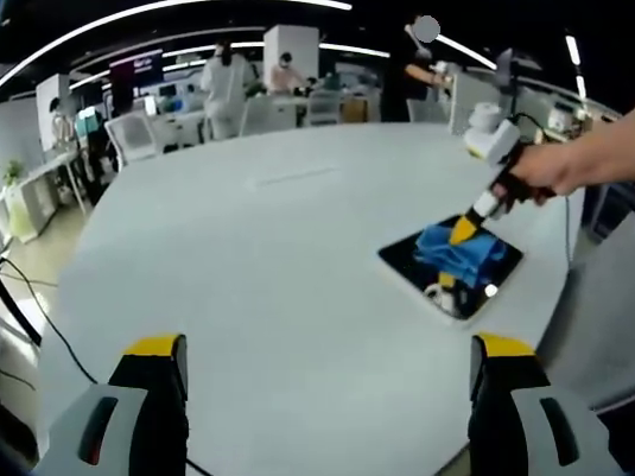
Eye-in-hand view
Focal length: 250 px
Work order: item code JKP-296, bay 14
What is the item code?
The item code is JKP-296.

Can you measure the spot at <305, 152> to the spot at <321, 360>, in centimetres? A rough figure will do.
70

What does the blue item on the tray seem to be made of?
It seems to be made of soft fabric.

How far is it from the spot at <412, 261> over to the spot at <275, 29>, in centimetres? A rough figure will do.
638

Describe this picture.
A hand holds a device with a yellow tip over a crumpled blue cloth on a dark tray, on a large white table in an office with people in the background.

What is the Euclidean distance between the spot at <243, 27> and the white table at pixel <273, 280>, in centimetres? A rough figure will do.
609

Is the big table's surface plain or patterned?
The table's surface is plain white.

